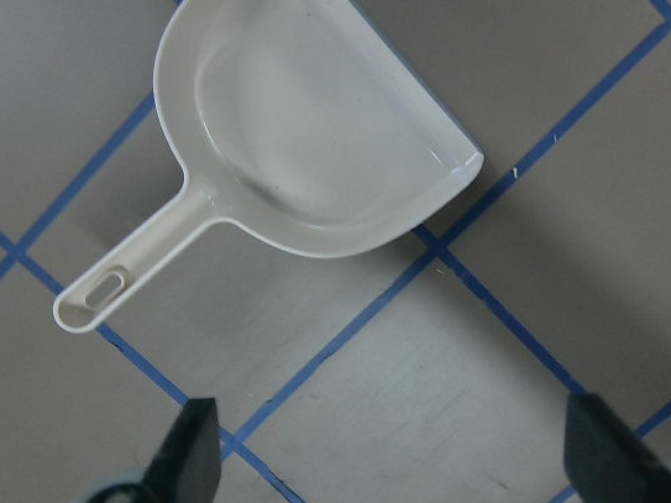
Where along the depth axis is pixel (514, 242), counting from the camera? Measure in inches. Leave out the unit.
17.8
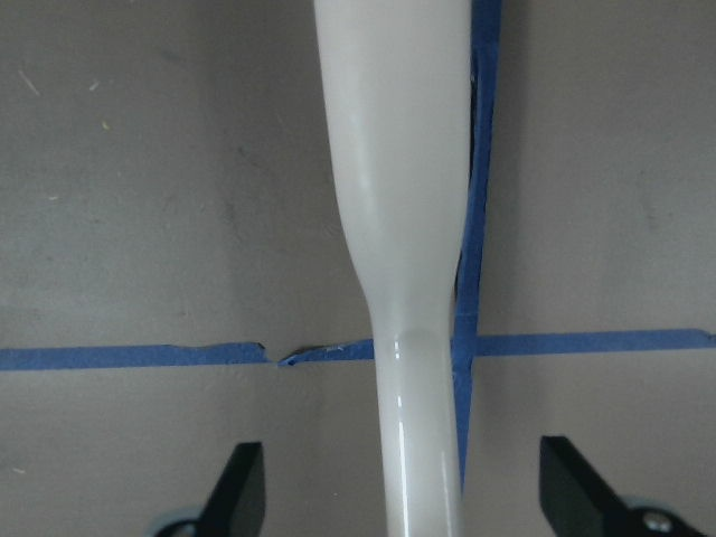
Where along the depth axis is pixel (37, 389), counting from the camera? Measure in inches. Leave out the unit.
8.5
